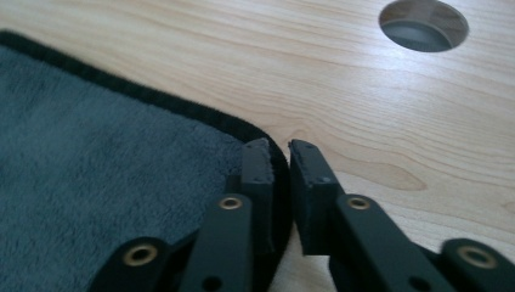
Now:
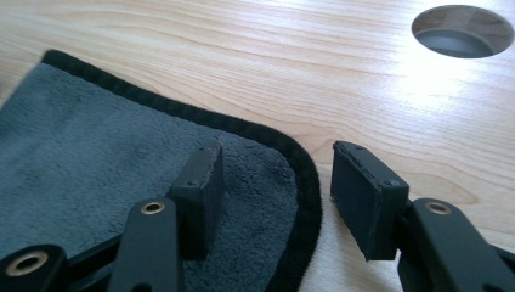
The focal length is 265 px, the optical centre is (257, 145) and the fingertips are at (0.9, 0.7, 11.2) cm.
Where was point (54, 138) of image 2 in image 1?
[17, 126]
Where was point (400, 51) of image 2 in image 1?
[366, 43]
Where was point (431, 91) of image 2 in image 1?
[393, 84]
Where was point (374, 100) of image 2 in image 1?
[341, 91]
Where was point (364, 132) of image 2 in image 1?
[331, 122]
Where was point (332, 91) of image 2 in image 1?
[301, 82]
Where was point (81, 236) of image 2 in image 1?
[59, 228]
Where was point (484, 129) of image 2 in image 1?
[435, 121]
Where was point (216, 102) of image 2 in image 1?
[188, 91]
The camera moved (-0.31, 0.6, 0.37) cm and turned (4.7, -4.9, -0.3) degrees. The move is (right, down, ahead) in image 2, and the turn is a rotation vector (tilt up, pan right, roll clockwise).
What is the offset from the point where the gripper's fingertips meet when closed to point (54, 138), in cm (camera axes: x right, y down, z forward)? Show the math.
Same point in image 1: (17, 126)
Lens distortion: small
Without the rotation = (17, 126) rotated by (-4.7, 4.9, 0.3) degrees = (56, 147)
Disparity in y = 147 - 138 = 9 px, too small to triangulate
Depth ≈ 15.7 cm
Right of the camera ≈ -12.2 cm
Down from the camera ≈ -0.5 cm
Offset = (right, down, depth) - fingertips = (-12.2, -0.5, 15.7) - (0.9, 0.7, 11.2) = (-13.1, -1.2, 4.5) cm
Between the fingers? no
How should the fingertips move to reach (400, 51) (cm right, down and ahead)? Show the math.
Same point in image 1: (366, 43)
Lens distortion: small
Without the rotation = (366, 43) rotated by (-4.7, 4.9, 0.3) degrees = (390, 64)
Disparity in y = 64 - 51 = 13 px
Pixels from centre = 64 - 145 = -81 px
Depth = (focal length * move down - pixels from centre * move ahead) / disparity = (265 * 0.6 - (-81) * 0.37) / 13 = (159 - (-29.97)) / 13 = 188.97 / 13 = 14.5 cm
Right of the camera = (x - centre x) * depth / focal length = (400 - 257) * 14.5 / 265 = 7.8 cm
Down from the camera = (y - centre y) * depth / focal length = (51 - 145) * 14.5 / 265 = -5.1 cm
Offset = (right, down, depth) - fingertips = (7.8, -5.1, 14.5) - (0.9, 0.7, 11.2) = (6.9, -5.8, 3.3) cm
Between the fingers? no
